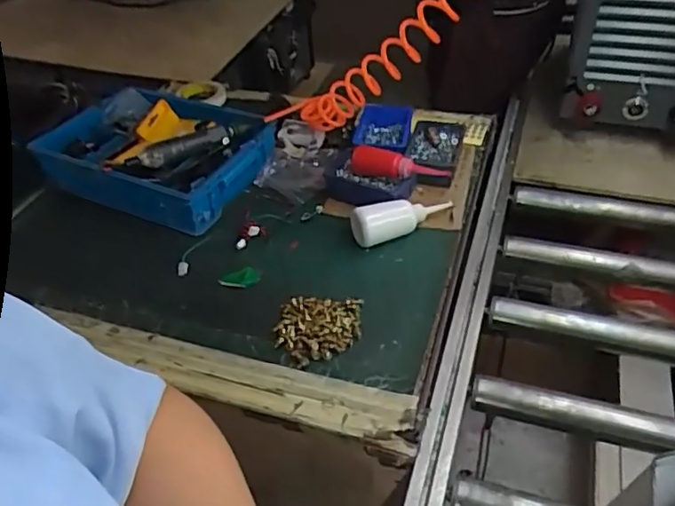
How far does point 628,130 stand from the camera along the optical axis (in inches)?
46.38

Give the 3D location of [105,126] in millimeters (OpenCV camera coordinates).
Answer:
(-483, -263, 1226)

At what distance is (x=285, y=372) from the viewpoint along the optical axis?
76.6 centimetres

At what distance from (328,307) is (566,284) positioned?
2.213 feet

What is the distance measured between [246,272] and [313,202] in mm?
209

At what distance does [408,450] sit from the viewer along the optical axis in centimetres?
68.3

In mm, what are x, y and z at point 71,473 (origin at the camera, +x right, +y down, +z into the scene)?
(-112, 93, 248)

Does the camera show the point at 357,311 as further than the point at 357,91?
No

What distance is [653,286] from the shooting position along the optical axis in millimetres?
936

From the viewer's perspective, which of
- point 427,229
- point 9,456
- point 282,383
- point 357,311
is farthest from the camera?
point 427,229

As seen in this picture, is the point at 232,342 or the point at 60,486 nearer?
the point at 60,486

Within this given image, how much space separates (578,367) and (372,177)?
62.8 cm

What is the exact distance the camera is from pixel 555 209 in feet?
3.561

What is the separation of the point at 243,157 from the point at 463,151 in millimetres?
419

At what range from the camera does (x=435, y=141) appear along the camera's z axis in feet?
3.618

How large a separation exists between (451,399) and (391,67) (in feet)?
1.897

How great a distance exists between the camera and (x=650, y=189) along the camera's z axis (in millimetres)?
1154

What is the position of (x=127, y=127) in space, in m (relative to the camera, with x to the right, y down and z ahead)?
(-0.442, -0.264, 1.241)

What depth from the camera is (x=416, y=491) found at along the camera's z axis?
0.636 metres

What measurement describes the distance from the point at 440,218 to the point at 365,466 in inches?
17.18

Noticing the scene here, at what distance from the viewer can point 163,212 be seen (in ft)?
3.333

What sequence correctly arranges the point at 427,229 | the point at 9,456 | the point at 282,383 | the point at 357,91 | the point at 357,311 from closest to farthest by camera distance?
the point at 9,456 → the point at 282,383 → the point at 357,311 → the point at 427,229 → the point at 357,91
